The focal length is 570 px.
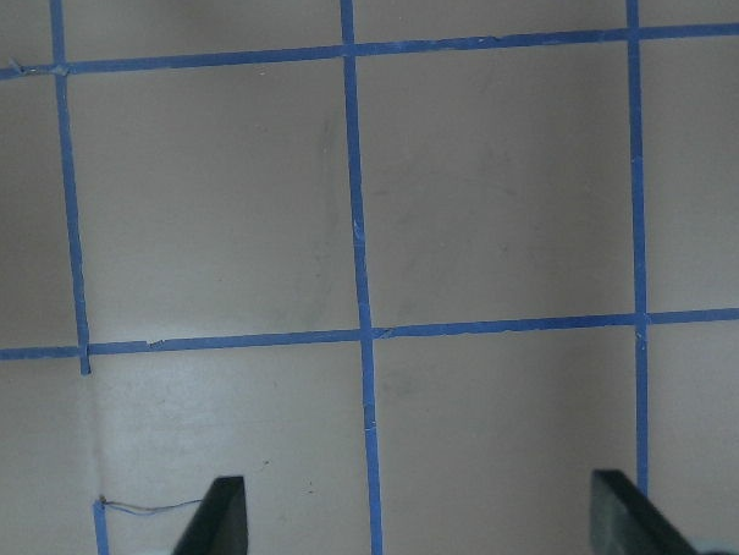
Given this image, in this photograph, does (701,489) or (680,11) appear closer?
(680,11)

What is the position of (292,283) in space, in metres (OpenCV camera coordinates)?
(-0.066, 0.005, 0.489)

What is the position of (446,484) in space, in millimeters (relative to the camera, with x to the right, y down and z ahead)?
(68, 183, 501)

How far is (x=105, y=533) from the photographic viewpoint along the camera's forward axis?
1.664ft

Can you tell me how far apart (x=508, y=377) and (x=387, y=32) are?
1.014 feet

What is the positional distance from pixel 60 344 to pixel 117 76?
0.768ft

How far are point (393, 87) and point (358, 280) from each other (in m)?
0.16

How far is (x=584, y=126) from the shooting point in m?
0.48

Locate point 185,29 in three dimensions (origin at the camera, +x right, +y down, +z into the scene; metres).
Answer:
(-0.153, -0.205, 0.473)

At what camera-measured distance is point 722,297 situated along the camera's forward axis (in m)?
0.49

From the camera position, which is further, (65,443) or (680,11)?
(65,443)

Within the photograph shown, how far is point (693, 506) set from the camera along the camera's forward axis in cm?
50.1

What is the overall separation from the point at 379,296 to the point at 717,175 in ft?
1.00

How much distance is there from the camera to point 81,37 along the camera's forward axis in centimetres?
47.4

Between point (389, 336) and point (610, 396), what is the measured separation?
200 millimetres

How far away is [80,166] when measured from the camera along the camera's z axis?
18.98 inches

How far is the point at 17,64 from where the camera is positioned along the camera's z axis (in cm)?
47.6

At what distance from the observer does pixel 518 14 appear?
46.9cm

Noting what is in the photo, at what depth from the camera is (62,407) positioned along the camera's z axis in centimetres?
49.9

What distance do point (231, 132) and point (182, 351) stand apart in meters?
0.19
